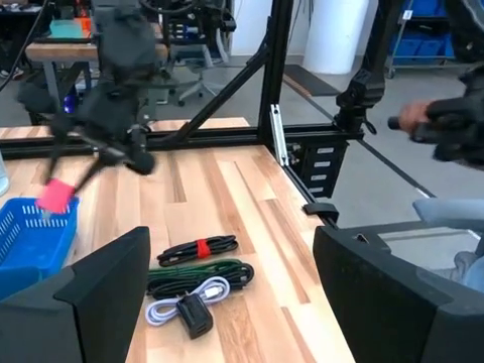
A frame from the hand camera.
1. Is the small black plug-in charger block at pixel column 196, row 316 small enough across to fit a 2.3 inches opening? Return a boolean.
true
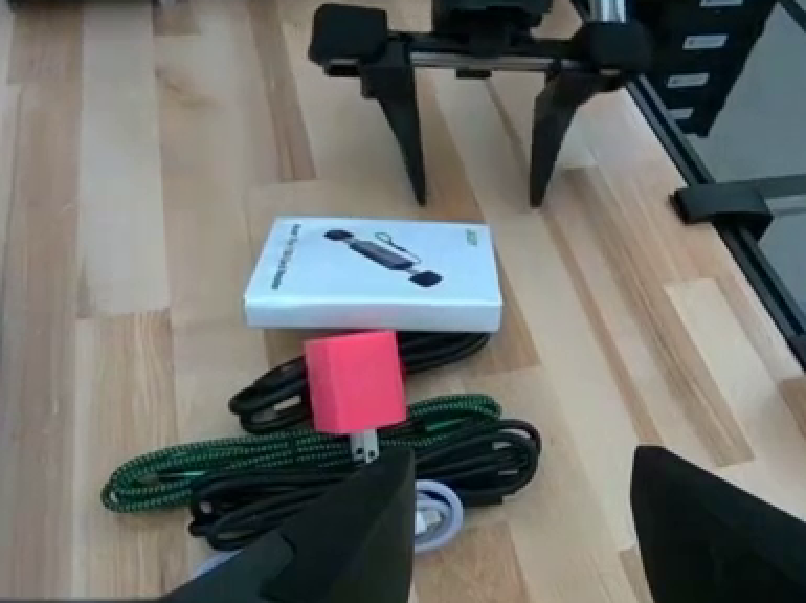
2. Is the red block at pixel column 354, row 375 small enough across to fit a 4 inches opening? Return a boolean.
true
